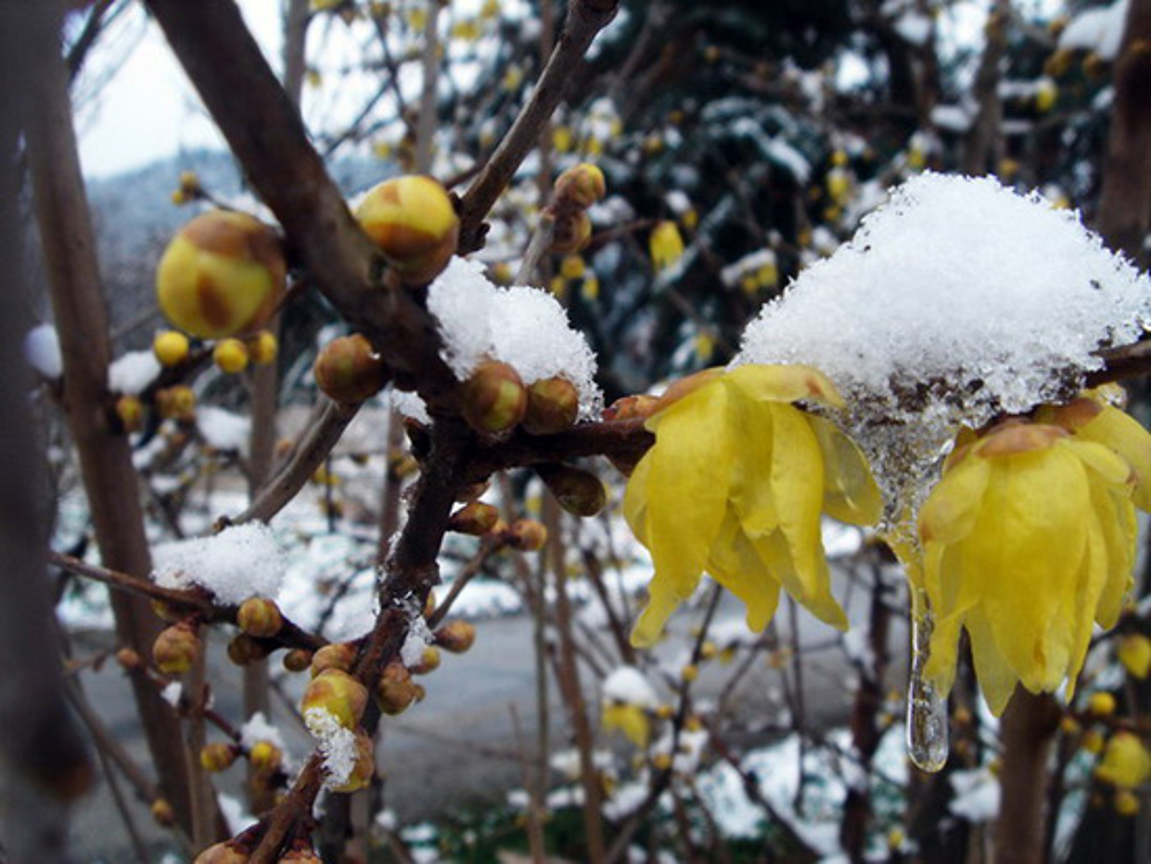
What distance is the yellow flower near (746, 492) from the camera at? Use a full sentence. Answer: In camera coordinates, the yellow flower near (746, 492) has a depth of 11.1 centimetres.
What depth would a depth sensor at the camera report for the snow clump near (509, 331)? Use a full sentence. Answer: The snow clump near (509, 331) appears at a camera distance of 11.3 centimetres.
Tell me the distance from the viewpoint to the icicle near (923, 695). Use a full sentence. Answer: Measured from the camera, the icicle near (923, 695) is 12.1 centimetres away.
Say whether the point at (903, 452) is located less than 20 centimetres from the camera that shot this. Answer: Yes.
Is the point at (953, 528) more than 8 centimetres from where the picture was taken? Answer: Yes.
Farther one, the point at (978, 333) or the point at (306, 197)? Use a full sentence. Answer: Of the point at (978, 333) and the point at (306, 197), the camera is farther from the point at (978, 333).
Estimate the real-world distance between the snow clump near (509, 331) and the yellow flower near (746, 492). Use a full sentence. Answer: The 3D distance between the snow clump near (509, 331) and the yellow flower near (746, 492) comes to 2.3 centimetres.
